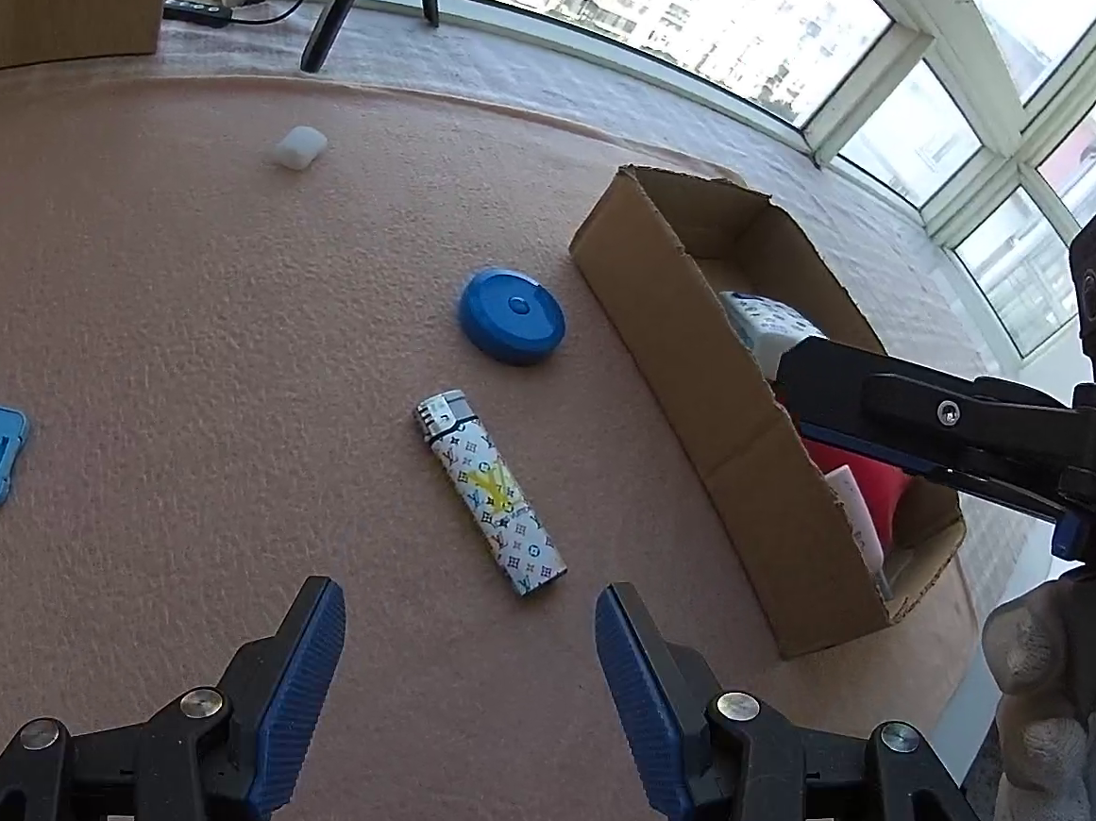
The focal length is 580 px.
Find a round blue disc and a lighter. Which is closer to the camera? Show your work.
Round blue disc: at (506, 310), depth ≈ 25.6 cm
Lighter: at (522, 549), depth ≈ 20.2 cm
Comparison: 20.2 < 25.6
Closer to the camera: lighter
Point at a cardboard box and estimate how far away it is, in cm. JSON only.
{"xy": [664, 242], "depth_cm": 25.4}
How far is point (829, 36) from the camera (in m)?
0.594
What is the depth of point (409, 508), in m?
0.206
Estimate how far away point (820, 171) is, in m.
0.777
